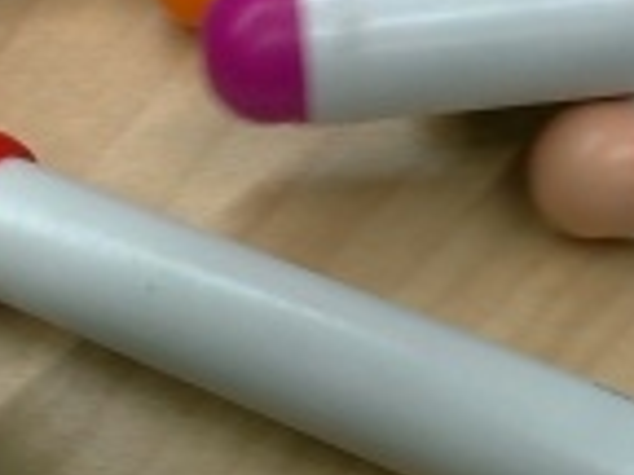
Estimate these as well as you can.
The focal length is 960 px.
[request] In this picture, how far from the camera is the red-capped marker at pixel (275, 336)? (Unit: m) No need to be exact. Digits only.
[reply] 0.09
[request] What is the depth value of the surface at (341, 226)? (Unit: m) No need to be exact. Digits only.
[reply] 0.11
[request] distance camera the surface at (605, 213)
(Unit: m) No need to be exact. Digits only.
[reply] 0.10
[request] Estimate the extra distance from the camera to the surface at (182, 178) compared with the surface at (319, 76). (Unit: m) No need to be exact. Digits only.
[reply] 0.02
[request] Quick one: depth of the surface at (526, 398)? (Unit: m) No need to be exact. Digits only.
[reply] 0.08
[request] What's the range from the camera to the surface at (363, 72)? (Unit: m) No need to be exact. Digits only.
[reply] 0.09
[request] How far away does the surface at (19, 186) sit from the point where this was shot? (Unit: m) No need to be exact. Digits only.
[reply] 0.09
